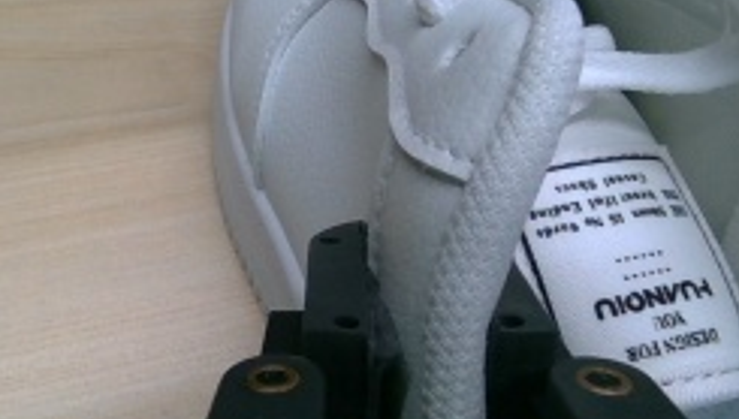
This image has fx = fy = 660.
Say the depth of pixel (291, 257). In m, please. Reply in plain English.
0.150 m.
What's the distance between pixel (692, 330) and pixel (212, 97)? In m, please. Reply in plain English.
roughly 0.154 m
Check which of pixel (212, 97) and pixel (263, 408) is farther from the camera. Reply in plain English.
Pixel (212, 97) is the farther one.
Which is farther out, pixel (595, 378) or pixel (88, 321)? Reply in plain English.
Pixel (88, 321) is the more distant one.
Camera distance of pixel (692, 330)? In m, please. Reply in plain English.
I'd say 0.107 m.
